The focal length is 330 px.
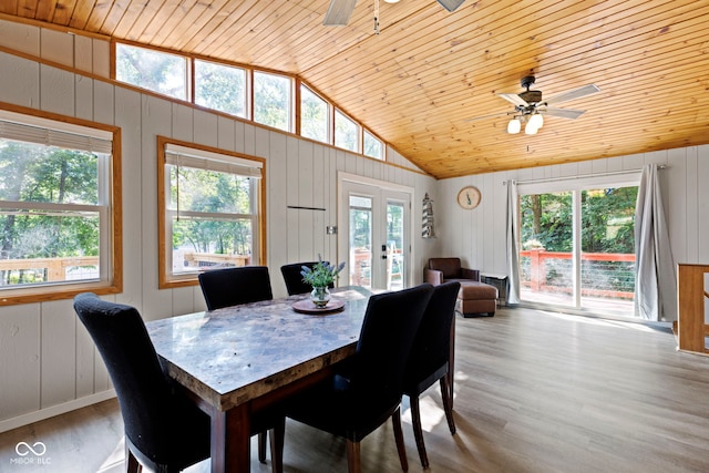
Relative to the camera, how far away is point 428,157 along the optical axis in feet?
18.2

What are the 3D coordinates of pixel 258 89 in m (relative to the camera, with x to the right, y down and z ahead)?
(-1.03, -1.59, 3.59)

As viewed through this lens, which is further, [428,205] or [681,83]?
[428,205]

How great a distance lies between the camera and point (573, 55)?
2895 mm

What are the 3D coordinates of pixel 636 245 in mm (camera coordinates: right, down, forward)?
(3822, 120, 4512)

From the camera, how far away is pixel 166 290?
2854 mm

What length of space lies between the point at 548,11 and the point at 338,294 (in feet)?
8.82

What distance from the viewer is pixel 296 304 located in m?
2.16

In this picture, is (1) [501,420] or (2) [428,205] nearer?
(1) [501,420]

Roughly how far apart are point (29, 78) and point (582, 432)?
13.9 ft

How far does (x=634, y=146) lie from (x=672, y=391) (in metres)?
3.25

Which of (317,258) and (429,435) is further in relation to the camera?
(317,258)

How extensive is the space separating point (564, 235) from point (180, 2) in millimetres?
5553

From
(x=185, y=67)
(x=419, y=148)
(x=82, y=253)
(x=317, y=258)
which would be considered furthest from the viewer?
(x=419, y=148)

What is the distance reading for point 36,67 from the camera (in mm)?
2227

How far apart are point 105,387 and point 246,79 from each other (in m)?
3.06

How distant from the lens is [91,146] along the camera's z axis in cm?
245

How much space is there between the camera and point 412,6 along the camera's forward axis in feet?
8.48

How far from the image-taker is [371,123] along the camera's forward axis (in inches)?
186

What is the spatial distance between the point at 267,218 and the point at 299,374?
257 centimetres

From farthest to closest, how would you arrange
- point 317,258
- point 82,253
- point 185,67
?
point 317,258, point 185,67, point 82,253

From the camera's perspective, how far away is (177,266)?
2982 mm

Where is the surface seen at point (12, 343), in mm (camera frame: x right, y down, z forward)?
(-2228, 701, 2170)
